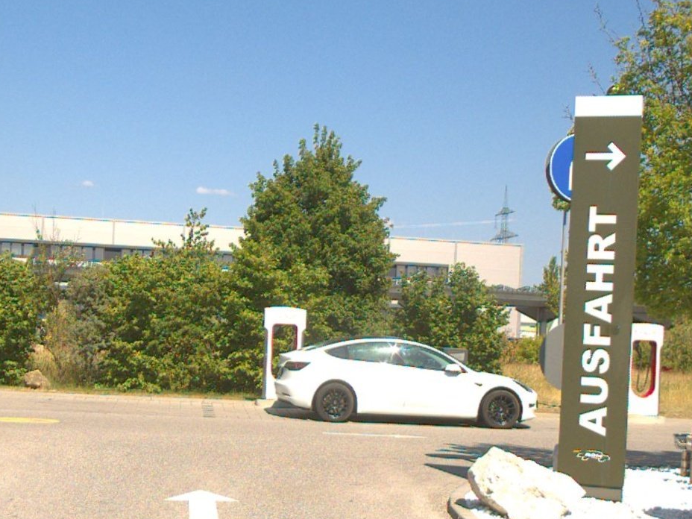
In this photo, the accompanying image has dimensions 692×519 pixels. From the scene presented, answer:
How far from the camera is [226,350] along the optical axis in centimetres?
2540

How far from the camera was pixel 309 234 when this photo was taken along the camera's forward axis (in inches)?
1104

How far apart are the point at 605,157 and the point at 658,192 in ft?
3.98

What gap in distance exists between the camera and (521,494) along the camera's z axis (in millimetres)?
8631

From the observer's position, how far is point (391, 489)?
1007 cm

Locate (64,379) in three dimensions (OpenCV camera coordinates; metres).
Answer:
(-6.02, 2.44, 25.26)

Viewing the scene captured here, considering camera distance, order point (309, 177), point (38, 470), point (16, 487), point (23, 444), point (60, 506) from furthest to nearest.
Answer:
point (309, 177) > point (23, 444) > point (38, 470) > point (16, 487) > point (60, 506)

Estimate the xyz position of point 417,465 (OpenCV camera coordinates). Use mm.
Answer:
(718, 1968, 12078)

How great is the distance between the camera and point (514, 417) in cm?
2097

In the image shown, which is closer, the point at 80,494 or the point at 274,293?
the point at 80,494

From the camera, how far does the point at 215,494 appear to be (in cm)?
945

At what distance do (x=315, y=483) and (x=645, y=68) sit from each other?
4944 millimetres

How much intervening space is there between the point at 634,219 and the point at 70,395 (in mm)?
15173

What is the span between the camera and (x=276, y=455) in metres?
12.6

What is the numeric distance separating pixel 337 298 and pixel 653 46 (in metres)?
16.7

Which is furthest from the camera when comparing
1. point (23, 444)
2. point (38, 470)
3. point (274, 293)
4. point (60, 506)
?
point (274, 293)

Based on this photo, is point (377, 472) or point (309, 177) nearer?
point (377, 472)

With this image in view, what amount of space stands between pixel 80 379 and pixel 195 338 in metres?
2.84

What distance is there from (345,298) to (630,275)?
54.6 feet

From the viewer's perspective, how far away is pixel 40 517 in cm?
824

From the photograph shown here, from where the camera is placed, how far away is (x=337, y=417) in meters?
20.5

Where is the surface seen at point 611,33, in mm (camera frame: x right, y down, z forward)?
(2529, -2052, 11960)

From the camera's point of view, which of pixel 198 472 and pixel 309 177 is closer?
pixel 198 472
